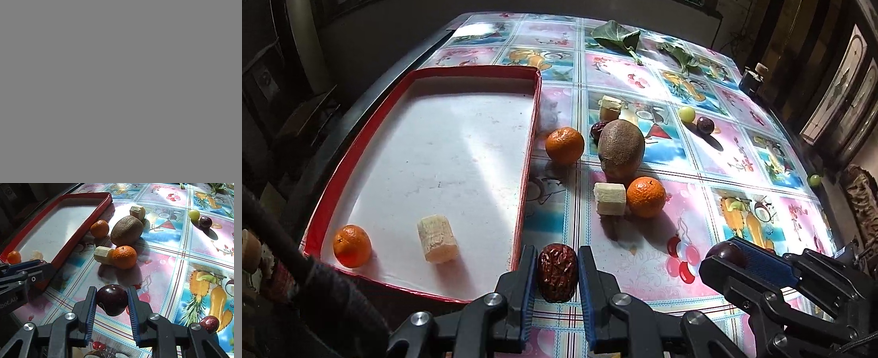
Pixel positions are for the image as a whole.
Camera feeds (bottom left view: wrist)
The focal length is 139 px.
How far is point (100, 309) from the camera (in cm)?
17.4
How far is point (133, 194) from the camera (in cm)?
36.6
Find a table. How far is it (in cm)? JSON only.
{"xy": [214, 247], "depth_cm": 19.4}
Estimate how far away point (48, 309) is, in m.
0.185
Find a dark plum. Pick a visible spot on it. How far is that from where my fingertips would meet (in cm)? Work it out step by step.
Where the fingertips would meet: at (112, 294), depth ≈ 12.9 cm
Dark plum: at (112, 302), depth ≈ 10.3 cm
Ahead = object depth - fingertip depth = 10.3 - 12.9 = -2.6 cm
Right of the fingertips ≈ 0.0 cm
Down from the fingertips ≈ -0.1 cm
Total distance = sqrt(ahead^2 + right^2 + down^2) = sqrt((-2.6)^2 + 0.0^2 + (-0.1)^2) = 2.6 cm
